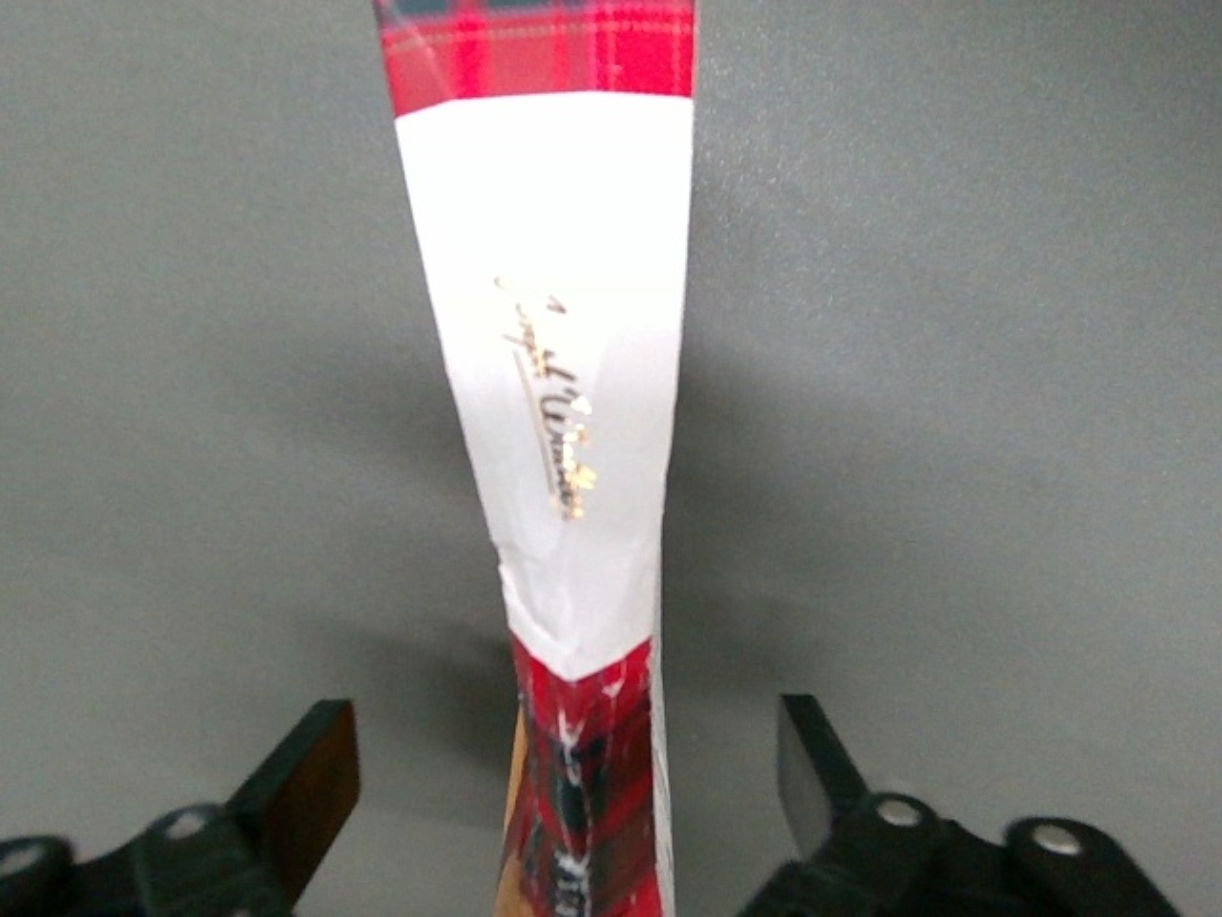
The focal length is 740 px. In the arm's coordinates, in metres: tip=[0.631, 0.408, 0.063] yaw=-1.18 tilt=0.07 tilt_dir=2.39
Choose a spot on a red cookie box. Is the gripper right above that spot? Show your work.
Red cookie box: at (556, 381)
Where the gripper would land: (561, 705)
Gap right in the picture: about 0.007 m
Gap up in the picture: about 0.075 m
Picture right, in the arm's axes = (cos(yaw), sin(yaw)) = (cos(-1.18), sin(-1.18)) = (0.381, -0.925)
Picture up, in the arm's axes = (-sin(yaw), cos(yaw)) = (0.925, 0.381)
Move = gap right * picture right + gap up * picture up = 0.007 * (0.381, -0.925) + 0.075 * (0.925, 0.381) = (0.072, 0.022) m
Target = tip + move = (0.631, 0.408) + (0.072, 0.022) = (0.703, 0.430) m
Distance to move = sqrt(0.072^2 + 0.022^2) = 0.075 m
Lined up (within 0.02 m)? 0.075 >= 0.02, so no
